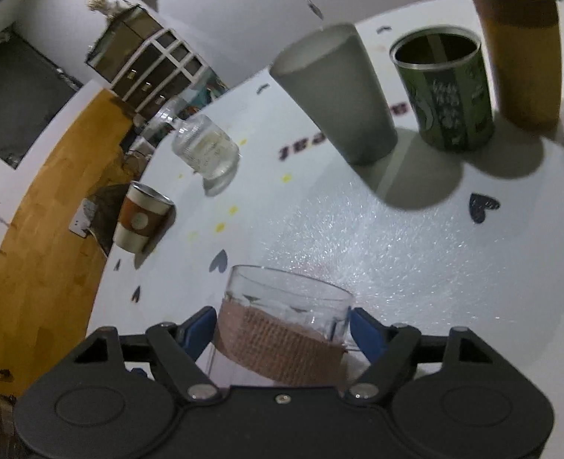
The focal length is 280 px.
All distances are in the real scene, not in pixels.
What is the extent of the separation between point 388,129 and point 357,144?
31 millimetres

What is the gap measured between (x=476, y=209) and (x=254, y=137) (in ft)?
1.04

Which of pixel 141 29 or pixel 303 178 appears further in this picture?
pixel 141 29

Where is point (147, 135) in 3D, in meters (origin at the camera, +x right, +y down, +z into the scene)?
(-0.617, -0.435, 1.115)

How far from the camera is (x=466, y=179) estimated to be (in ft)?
0.56

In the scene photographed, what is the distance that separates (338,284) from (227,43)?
1213 millimetres

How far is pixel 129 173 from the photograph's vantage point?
1189 millimetres

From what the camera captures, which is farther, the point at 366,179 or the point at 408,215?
the point at 366,179

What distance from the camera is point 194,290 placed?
0.970ft

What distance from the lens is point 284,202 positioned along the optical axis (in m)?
0.28

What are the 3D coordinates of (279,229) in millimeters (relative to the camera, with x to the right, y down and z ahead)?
(-3, 0, 262)

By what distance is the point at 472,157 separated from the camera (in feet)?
0.58

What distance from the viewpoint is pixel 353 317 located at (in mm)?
123

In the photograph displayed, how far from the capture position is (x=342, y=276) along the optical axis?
19.8cm

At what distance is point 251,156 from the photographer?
0.37 meters

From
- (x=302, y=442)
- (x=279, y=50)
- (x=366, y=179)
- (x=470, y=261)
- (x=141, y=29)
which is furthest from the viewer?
(x=279, y=50)

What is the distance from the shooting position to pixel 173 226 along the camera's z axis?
408 mm

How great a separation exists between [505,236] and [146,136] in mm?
1323

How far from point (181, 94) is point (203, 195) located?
801 millimetres

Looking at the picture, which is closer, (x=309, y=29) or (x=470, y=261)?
(x=470, y=261)

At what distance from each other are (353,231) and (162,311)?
0.25 metres

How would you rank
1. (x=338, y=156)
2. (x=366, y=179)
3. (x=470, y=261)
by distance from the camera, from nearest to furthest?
(x=470, y=261), (x=366, y=179), (x=338, y=156)

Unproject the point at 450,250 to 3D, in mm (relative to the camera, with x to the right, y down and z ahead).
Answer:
(111, 13, 157)
